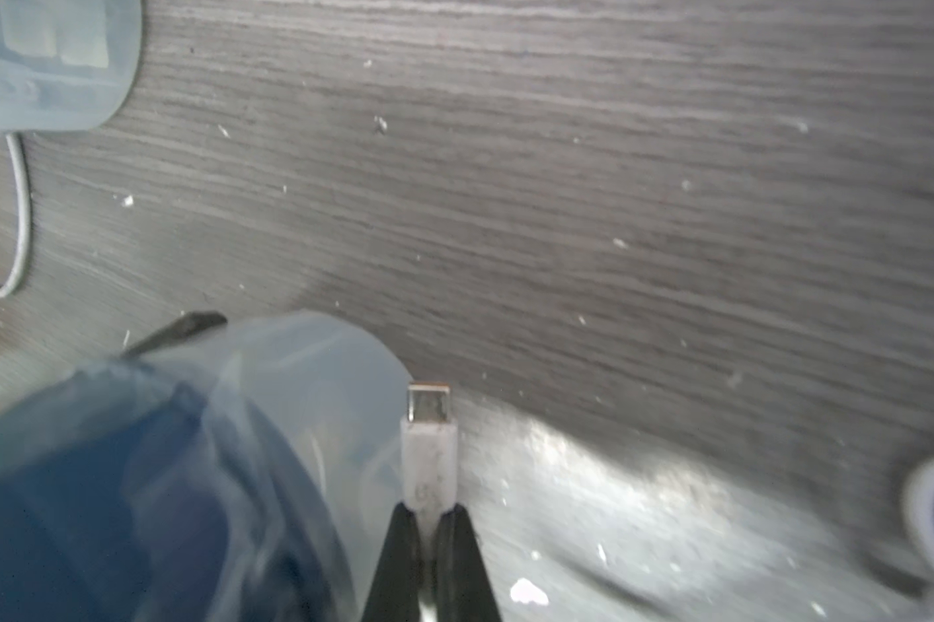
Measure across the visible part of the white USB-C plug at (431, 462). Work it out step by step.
Real span ≈ 1.0 cm
Endpoints: (401, 463), (458, 462)
Span in pixels = √((458 - 401)² + (463 - 462)²) = 57 px
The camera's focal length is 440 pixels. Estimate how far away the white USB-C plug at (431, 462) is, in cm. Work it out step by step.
Depth = focal length · real span / span in pixels = 440 · 1.0 / 57 = 7.7 cm
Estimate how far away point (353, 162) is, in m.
0.127
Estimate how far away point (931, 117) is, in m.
0.075
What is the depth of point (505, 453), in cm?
12.2
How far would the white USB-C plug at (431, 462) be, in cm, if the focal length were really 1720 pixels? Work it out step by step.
Depth = focal length · real span / span in pixels = 1720 · 1.0 / 57 = 30.2 cm
